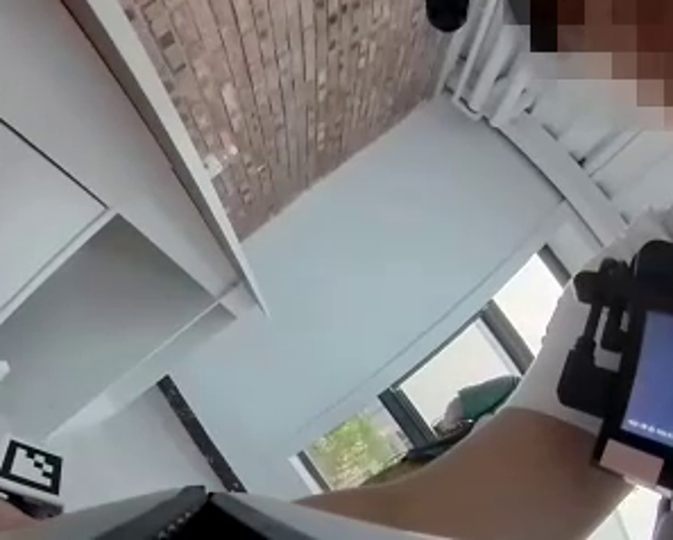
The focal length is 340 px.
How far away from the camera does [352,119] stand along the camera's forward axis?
1921 mm

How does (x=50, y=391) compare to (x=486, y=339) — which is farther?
(x=486, y=339)

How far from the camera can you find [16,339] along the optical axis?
27.97 inches

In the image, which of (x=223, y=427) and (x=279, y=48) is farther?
(x=223, y=427)

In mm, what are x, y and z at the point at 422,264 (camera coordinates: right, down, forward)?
(508, -37, 2136)

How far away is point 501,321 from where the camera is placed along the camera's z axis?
8.023 feet

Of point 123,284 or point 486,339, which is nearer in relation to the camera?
point 123,284

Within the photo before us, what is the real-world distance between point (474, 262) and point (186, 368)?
6.061 ft

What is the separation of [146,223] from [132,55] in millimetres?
263

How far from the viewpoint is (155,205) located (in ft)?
1.179

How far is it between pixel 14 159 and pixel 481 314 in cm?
260.5

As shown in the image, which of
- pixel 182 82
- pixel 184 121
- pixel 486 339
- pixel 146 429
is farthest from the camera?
pixel 486 339

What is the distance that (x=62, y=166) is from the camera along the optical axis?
0.214m

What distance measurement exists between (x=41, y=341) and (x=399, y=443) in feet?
6.963

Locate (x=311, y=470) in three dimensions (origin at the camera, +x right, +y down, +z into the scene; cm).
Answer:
(-9.1, 127.6, 199.9)

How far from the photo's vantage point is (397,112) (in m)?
2.284

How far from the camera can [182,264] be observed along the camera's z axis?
54.9cm

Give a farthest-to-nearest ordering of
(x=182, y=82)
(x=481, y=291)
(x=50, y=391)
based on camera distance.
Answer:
(x=481, y=291) → (x=182, y=82) → (x=50, y=391)

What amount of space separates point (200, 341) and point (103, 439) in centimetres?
53.9

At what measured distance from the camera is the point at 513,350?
239.2 centimetres

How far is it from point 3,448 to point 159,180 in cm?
30.5

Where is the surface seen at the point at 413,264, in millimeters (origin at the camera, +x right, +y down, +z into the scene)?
(453, -37, 2131)

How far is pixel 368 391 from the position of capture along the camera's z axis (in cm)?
188.4
